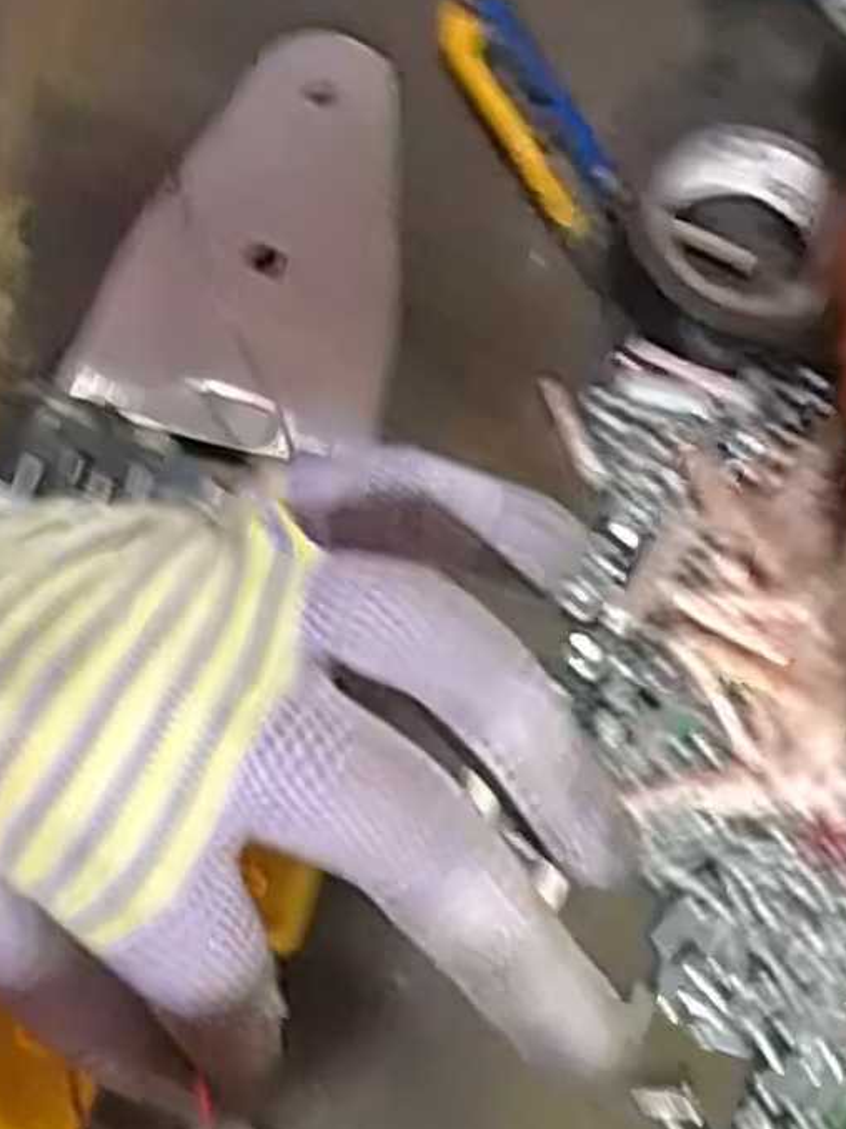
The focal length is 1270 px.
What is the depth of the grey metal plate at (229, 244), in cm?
30.9
